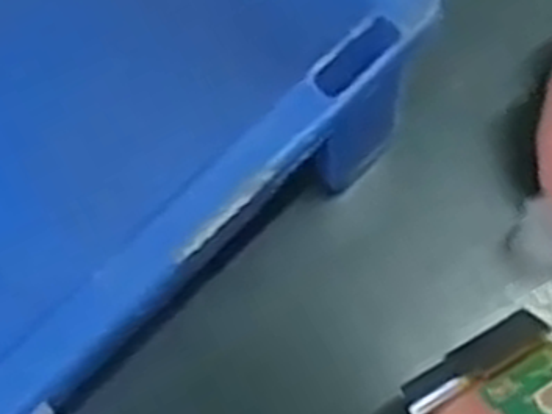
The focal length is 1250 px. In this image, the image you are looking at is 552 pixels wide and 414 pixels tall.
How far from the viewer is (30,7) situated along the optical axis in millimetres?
383

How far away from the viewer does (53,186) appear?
0.39m

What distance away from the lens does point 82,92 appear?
38.8cm

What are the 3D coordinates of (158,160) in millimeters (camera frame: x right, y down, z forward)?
(-36, -15, 390)

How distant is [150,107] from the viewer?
1.271ft

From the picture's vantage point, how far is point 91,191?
0.39 metres

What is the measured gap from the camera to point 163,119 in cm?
38.8

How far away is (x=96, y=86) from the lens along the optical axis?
1.269 feet

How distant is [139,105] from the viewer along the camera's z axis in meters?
0.39

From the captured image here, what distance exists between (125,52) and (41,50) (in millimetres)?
26

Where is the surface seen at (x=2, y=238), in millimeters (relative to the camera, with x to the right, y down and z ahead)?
(-83, 9, 387)

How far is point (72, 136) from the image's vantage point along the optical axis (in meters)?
0.39

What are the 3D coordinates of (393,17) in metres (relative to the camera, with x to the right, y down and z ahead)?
(0.026, -0.042, 0.271)
